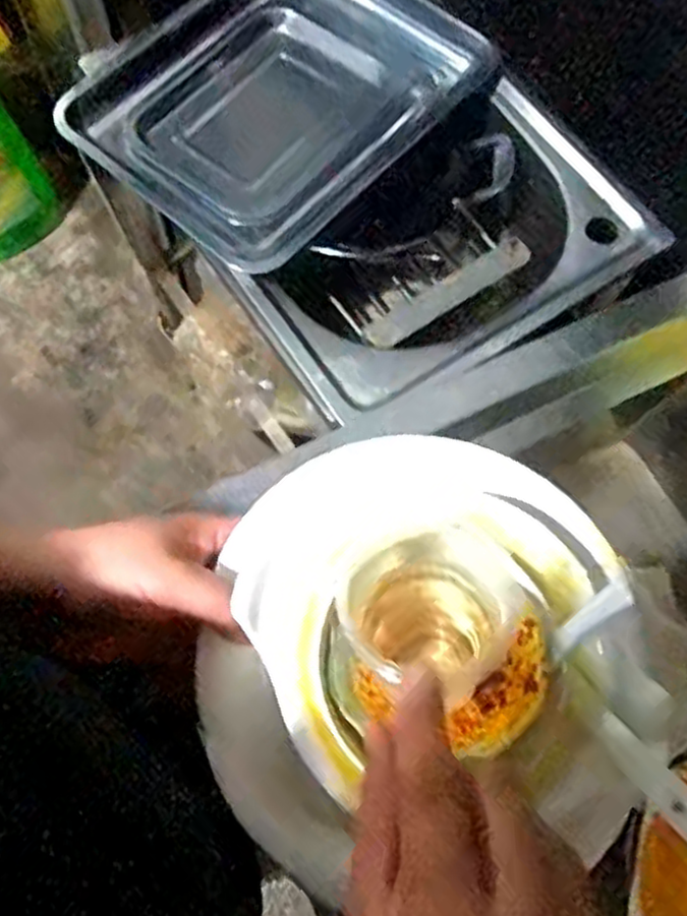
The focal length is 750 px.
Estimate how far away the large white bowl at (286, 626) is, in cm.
34.2
